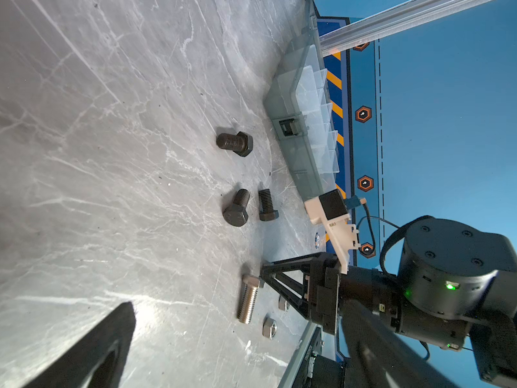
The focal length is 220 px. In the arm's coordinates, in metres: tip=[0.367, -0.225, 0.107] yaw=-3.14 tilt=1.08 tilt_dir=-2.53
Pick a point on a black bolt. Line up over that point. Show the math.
Black bolt: pixel (268, 214)
Spot straight below the gripper: (119, 278)
Offset right in the picture ≈ 0.194 m
Offset up in the picture ≈ 0.033 m
Picture right, in the arm's axes = (cos(yaw), sin(yaw)) = (cos(-3.14), sin(-3.14)) = (-1.000, -0.002)
Picture up, in the arm's axes = (-sin(yaw), cos(yaw)) = (0.002, -1.000)
Move = offset right × picture right + offset up × picture up = 0.194 × (-1.000, -0.002) + 0.033 × (0.002, -1.000) = (-0.194, -0.033) m
Target = tip + move = (0.367, -0.225) + (-0.194, -0.033) = (0.173, -0.258) m
Distance to move = √((-0.194)² + (-0.033)²) = 0.197 m
Lined up before moving (within 0.02 m)? 0.197 ≥ 0.02, so no
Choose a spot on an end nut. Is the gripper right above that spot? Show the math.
End nut: pixel (270, 326)
Spot straight below the gripper: (119, 278)
Offset right in the picture ≈ 0.220 m
Offset up in the picture ≈ -0.119 m
Picture right, in the arm's axes = (cos(yaw), sin(yaw)) = (cos(-3.14), sin(-3.14)) = (-1.000, -0.002)
Picture up, in the arm's axes = (-sin(yaw), cos(yaw)) = (0.002, -1.000)
Move = offset right × picture right + offset up × picture up = 0.220 × (-1.000, -0.002) + (-0.119) × (0.002, -1.000) = (-0.220, 0.119) m
Target = tip + move = (0.367, -0.225) + (-0.220, 0.119) = (0.147, -0.106) m
Distance to move = √((-0.220)² + 0.119²) = 0.250 m
Lined up (within 0.02 m)? 0.250 ≥ 0.02, so no
